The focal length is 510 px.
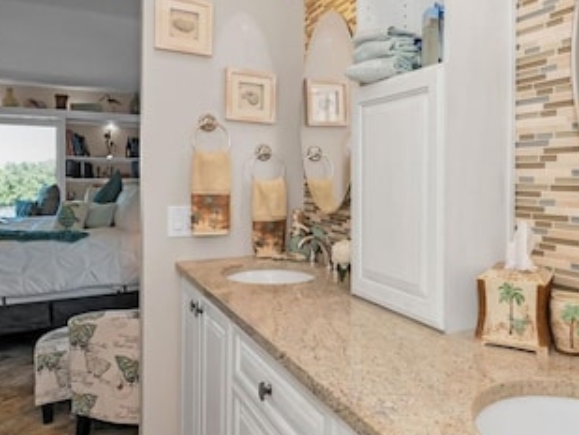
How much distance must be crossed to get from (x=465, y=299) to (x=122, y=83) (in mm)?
6811

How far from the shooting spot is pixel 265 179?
8.02 feet

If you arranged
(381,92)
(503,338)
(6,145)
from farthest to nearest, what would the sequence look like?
1. (6,145)
2. (381,92)
3. (503,338)

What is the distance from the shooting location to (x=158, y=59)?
221 cm

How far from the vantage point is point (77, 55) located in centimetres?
602

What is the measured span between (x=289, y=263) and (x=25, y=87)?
621 cm

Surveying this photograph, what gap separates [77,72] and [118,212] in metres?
2.52

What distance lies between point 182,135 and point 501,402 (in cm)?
178

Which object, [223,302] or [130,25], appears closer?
[223,302]

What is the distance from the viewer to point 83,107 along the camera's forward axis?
7.38 metres

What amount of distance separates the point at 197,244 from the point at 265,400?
122cm

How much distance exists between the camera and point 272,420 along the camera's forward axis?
119cm

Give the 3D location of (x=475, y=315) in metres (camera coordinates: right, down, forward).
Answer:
(0.46, 0.24, 1.20)

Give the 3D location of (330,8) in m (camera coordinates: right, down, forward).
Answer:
(0.20, -0.94, 2.25)

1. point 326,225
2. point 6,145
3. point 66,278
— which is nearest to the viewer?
point 326,225

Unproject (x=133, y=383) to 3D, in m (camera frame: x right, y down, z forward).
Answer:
(-0.70, 0.77, 2.55)

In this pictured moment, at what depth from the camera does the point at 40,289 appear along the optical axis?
406cm

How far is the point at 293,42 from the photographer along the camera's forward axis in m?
2.48

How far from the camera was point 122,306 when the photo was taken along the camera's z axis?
431cm

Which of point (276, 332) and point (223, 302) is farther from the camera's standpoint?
point (223, 302)

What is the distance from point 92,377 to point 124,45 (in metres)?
4.00

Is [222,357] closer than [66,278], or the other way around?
[222,357]

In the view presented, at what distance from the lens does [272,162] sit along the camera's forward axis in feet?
8.13
